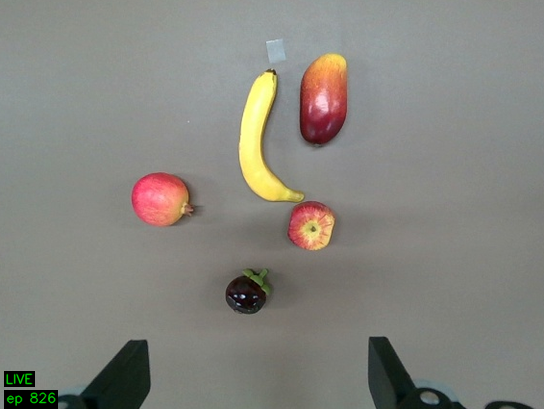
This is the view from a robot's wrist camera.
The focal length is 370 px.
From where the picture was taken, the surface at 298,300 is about 59.9 centimetres away.
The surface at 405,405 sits 10.3 centimetres from the camera.
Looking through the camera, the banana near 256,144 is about 51.6 centimetres away.
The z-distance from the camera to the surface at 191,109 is 55.2 centimetres.
